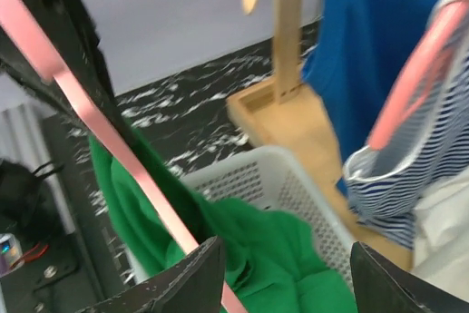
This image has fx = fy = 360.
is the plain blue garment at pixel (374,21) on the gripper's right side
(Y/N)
Y
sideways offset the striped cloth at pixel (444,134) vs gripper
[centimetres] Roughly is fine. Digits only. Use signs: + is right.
14
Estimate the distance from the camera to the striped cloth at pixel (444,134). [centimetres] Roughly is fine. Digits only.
31
